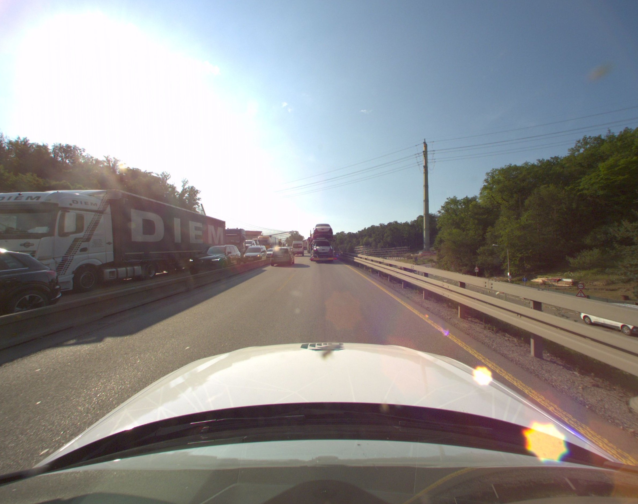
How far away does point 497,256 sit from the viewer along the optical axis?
52333 mm

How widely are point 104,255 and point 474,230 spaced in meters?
78.0

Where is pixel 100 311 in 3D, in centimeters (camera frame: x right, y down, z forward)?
(-485, 130, 582)

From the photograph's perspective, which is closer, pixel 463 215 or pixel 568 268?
pixel 568 268

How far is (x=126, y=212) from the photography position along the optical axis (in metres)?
11.6

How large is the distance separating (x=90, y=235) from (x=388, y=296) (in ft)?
35.9

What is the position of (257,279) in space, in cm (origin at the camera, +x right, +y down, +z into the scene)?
(-293, 129, 1247)

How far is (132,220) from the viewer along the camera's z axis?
39.2 ft

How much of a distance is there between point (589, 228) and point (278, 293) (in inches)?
2345

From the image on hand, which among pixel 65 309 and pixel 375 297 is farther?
pixel 375 297

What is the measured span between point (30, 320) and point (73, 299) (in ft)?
2.69

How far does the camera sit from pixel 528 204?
52432mm

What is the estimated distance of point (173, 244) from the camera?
15458mm

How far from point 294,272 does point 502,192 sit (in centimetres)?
6688

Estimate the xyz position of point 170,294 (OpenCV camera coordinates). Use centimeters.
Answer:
(-475, 134, 840)

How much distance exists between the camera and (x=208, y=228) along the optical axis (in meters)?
20.6

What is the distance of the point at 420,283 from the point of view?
7.32 meters

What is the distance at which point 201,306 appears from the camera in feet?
22.2

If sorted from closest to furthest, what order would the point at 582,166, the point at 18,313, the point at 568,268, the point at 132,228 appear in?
the point at 18,313
the point at 132,228
the point at 568,268
the point at 582,166

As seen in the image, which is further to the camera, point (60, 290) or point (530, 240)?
point (530, 240)

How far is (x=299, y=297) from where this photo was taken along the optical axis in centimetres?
781

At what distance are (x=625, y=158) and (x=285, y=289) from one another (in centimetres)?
7094

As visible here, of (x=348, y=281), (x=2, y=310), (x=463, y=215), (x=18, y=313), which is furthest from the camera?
(x=463, y=215)
